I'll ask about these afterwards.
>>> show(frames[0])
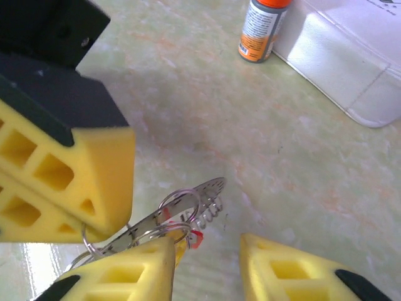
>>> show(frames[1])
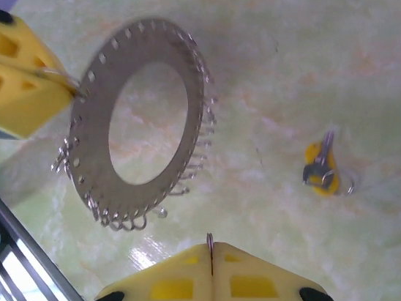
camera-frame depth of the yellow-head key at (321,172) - 24.5 centimetres.
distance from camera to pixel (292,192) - 25.2 centimetres.
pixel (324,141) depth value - 25.3 centimetres.
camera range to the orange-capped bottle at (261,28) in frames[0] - 33.8 centimetres.
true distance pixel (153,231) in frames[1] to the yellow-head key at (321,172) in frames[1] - 17.2 centimetres.
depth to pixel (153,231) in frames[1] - 29.2 centimetres.
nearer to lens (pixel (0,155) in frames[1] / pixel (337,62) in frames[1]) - Pixel (337,62) in frames[1].
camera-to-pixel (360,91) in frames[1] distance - 25.3 centimetres.
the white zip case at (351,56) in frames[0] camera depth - 30.6 centimetres.
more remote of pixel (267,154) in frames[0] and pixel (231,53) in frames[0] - Pixel (231,53) in frames[0].
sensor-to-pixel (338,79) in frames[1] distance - 26.3 centimetres.
